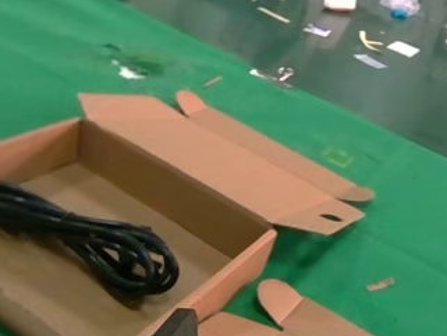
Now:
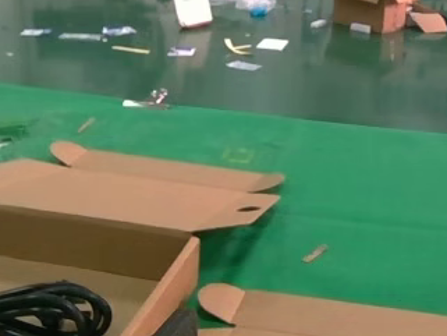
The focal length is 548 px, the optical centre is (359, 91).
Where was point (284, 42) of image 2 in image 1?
[415, 50]
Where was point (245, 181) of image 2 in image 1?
[336, 186]
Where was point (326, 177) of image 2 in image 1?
[414, 209]
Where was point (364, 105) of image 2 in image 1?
out of view
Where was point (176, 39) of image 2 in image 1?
[316, 17]
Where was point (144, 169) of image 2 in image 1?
[249, 141]
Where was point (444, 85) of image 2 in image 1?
out of view
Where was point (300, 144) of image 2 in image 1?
[399, 165]
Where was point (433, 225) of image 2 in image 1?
out of view
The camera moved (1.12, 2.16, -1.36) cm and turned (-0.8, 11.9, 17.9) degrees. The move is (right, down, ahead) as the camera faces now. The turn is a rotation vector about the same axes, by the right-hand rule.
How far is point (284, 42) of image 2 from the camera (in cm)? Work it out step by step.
Same point in image 1: (415, 50)
Lens distortion: small
Without the rotation = (415, 50) rotated by (0.8, -11.9, -17.9) degrees = (286, 45)
Disparity in y = 45 - 42 = 3 px, too small to triangulate
Depth by eye ≈ 410.8 cm
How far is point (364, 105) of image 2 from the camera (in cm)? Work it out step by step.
Same point in image 1: out of view, so can't triangulate
Depth by eye ≈ 310.4 cm
